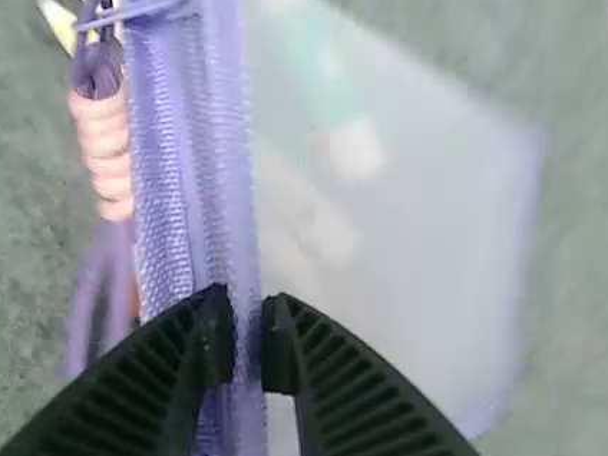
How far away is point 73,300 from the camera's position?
0.695 ft

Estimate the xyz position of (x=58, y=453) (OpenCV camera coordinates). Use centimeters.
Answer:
(-3.1, 2.9, 8.3)

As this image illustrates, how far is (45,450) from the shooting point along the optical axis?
0.083 metres

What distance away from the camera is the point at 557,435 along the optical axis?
1.136 feet

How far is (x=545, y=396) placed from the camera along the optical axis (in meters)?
0.341

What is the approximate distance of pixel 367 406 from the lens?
0.325ft

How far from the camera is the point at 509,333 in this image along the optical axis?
0.323 meters

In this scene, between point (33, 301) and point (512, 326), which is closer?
point (33, 301)

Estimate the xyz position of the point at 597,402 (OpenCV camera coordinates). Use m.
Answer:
(0.162, 0.096, 0.365)

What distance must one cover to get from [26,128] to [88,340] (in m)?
0.071

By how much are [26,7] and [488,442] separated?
274 millimetres

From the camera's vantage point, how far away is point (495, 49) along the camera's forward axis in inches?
12.37

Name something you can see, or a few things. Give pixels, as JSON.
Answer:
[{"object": "purple pouch", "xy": [399, 218]}]

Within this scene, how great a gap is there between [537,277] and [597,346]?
6.5cm

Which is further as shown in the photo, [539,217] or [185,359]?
[539,217]

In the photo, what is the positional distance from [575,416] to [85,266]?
0.274 m

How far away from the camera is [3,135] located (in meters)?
0.199
